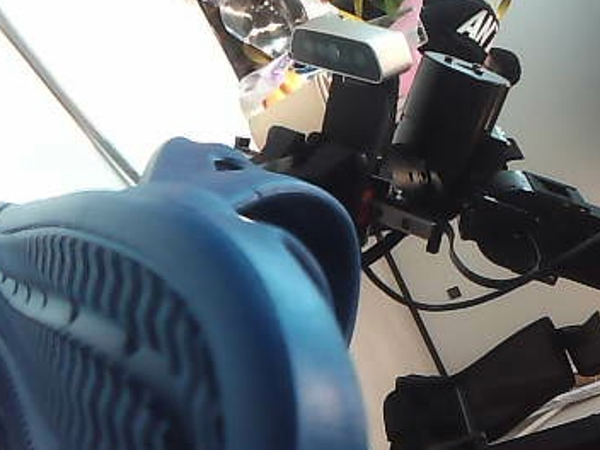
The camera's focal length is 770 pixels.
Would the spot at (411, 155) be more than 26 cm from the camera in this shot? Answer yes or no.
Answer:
Yes
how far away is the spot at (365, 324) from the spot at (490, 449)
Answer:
I'd say 272.3 cm.
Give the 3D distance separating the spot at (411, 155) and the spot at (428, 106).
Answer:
Close to 3.3 cm.
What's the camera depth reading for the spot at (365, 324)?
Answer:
Close to 331.1 cm.
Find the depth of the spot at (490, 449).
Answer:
Its depth is about 60.3 cm.
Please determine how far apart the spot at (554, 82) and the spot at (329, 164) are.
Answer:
About 387.8 cm apart.
